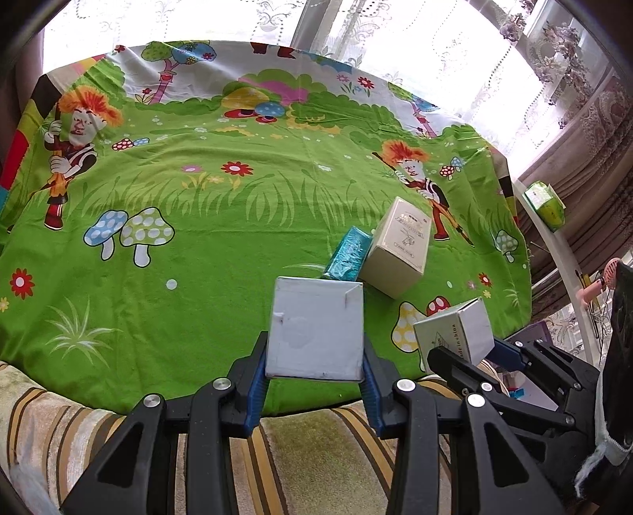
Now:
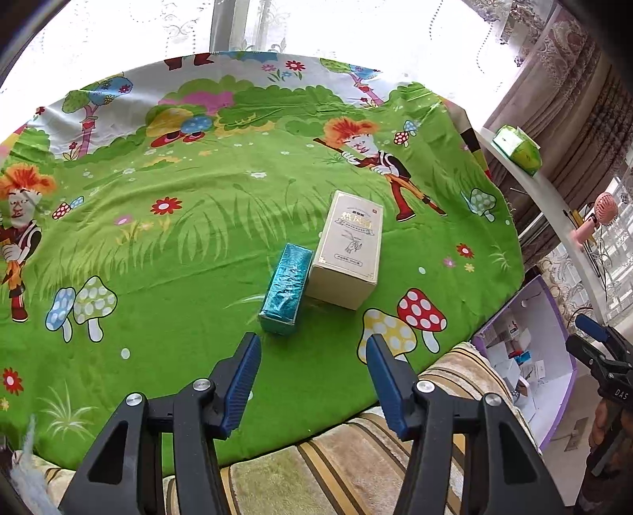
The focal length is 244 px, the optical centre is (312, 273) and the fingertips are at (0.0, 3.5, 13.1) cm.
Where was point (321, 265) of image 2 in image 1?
[383, 247]
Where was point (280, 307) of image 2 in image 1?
[343, 274]
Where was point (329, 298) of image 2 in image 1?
[377, 282]
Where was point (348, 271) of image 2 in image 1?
[403, 258]
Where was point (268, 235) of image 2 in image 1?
[330, 219]
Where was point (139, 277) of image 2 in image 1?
[202, 220]
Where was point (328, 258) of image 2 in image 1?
[389, 244]
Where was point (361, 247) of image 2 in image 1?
[413, 244]
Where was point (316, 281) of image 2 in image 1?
[374, 260]
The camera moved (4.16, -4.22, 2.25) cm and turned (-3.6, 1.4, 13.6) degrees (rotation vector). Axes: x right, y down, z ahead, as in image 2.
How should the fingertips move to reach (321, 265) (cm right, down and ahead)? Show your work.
Match in image 1: (383, 247)
Lens distortion: small
Corrected for the turn = (383, 247) rotated by (3.6, -1.4, -13.6) degrees = (367, 216)
Disparity in y = 216 - 265 = -49 px
Pixels from centre = 216 - 273 = -57 px
Depth = (focal length · move down - pixels from centre · move ahead) / disparity = (244 · (-4.22) - (-57) · 2.25) / (-49) = (-1029.68 - (-128.25)) / (-49) = -901.43 / (-49) = 18.4 cm
Right of the camera = (x - centre x) · depth / focal length = (321 - 312) · 18.4 / 244 = 0.7 cm
Down from the camera = (y - centre y) · depth / focal length = (265 - 273) · 18.4 / 244 = -0.6 cm
From the fingertips = (right, down, depth) - fingertips = (0.7, -0.6, 18.4) - (0.0, 3.5, 13.1) = (0.7, -4.1, 5.3) cm
If I closed now, would that point be between the fingertips? no
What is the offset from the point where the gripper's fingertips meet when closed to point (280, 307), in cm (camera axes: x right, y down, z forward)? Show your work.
Match in image 1: (343, 274)
Lens distortion: small
Corrected for the turn = (343, 274) rotated by (3.6, -1.4, -13.6) degrees = (335, 252)
Disparity in x = 335 - 280 = 55 px
Pixels from centre = 335 - 312 = 23 px
Depth = (focal length · move right - pixels from centre · move ahead) / disparity = (244 · 4.16 - 23 · 2.25) / 55 = (1015.04 - 51.75) / 55 = 963.29 / 55 = 17.5 cm
Right of the camera = (x - centre x) · depth / focal length = (280 - 312) · 17.5 / 244 = -2.3 cm
Down from the camera = (y - centre y) · depth / focal length = (307 - 273) · 17.5 / 244 = 2.4 cm
From the fingertips = (right, down, depth) - fingertips = (-2.3, 2.4, 17.5) - (0.0, 3.5, 13.1) = (-2.3, -1.1, 4.4) cm
If I closed now, would that point be between the fingertips? no
